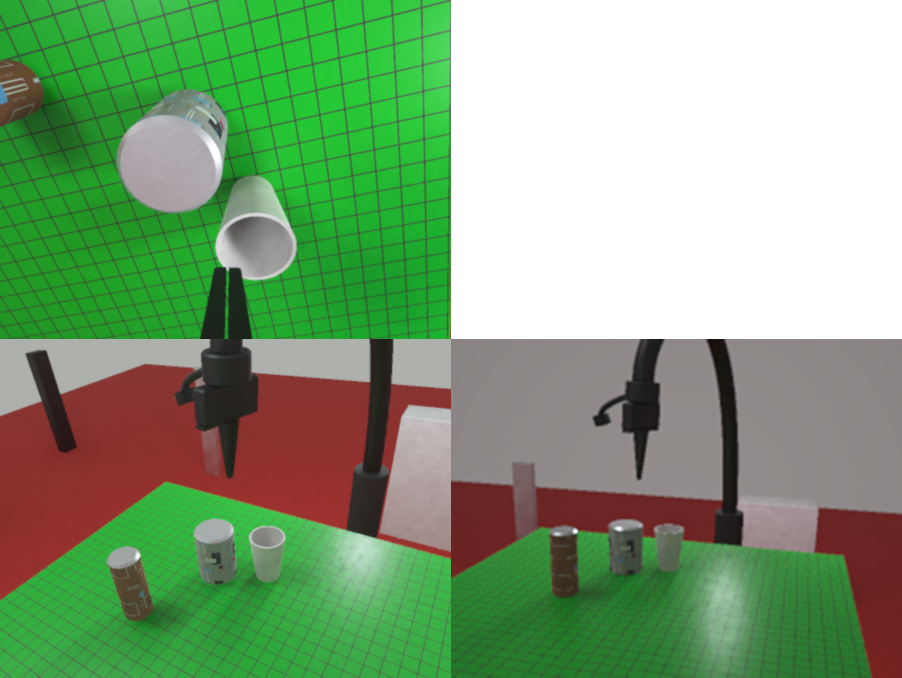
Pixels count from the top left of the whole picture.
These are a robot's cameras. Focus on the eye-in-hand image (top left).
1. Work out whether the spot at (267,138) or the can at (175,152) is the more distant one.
spot at (267,138)
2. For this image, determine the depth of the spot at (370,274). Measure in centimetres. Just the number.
38.8
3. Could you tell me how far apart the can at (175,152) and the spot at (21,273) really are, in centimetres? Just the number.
32.2
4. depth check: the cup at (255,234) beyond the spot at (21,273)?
No.
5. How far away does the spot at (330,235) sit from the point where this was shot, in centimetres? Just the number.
36.9
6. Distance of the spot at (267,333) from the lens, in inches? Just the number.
17.0
